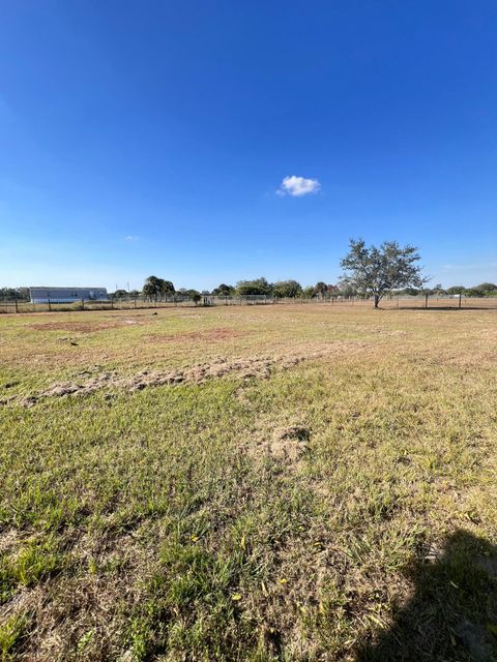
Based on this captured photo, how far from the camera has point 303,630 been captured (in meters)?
1.38

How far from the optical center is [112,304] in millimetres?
35656

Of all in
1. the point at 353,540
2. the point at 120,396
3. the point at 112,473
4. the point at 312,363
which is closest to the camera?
the point at 353,540

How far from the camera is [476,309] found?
1097 inches

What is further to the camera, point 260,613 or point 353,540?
point 353,540

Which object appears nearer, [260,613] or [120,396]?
[260,613]

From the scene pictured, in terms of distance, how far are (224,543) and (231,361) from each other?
4786 mm

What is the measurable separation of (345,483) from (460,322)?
17489 mm

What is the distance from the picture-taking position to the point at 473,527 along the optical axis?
2.00m

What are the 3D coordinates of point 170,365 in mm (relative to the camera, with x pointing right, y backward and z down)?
(-1717, -6262, 762)

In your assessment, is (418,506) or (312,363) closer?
(418,506)

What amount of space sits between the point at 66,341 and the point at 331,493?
9.74m

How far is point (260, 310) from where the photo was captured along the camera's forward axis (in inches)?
1144

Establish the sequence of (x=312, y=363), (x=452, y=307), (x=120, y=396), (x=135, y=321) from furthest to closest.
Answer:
(x=452, y=307), (x=135, y=321), (x=312, y=363), (x=120, y=396)

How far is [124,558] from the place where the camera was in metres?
1.76

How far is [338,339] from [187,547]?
29.5ft

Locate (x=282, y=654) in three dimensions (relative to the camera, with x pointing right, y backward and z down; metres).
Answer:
(0.15, -1.29, 1.47)

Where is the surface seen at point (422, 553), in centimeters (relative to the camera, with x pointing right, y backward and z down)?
(110, -180, 141)

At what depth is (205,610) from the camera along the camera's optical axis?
1.46m

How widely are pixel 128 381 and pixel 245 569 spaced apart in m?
4.06

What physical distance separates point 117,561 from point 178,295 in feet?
146

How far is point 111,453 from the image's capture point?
2836 mm

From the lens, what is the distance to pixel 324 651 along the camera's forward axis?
130 centimetres
